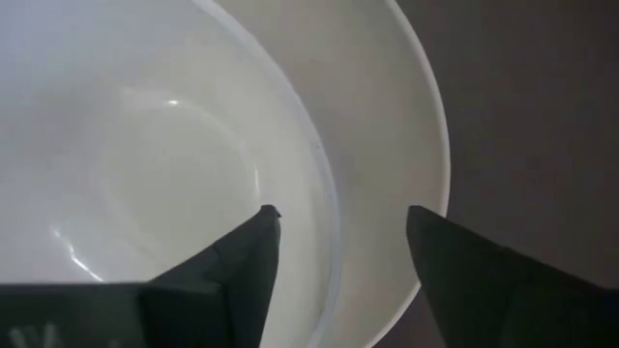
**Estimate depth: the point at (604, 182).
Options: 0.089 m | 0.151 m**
0.151 m

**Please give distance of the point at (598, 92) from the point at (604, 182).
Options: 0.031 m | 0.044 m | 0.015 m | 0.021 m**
0.044 m

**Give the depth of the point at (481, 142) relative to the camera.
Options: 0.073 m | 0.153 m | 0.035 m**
0.153 m

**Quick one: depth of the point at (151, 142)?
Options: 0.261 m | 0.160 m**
0.160 m

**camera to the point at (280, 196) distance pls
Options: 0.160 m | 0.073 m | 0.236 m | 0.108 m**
0.160 m

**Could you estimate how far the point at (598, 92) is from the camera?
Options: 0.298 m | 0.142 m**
0.142 m

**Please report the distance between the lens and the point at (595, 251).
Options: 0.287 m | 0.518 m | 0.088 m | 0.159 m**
0.159 m

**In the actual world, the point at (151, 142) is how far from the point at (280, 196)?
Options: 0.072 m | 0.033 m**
0.072 m

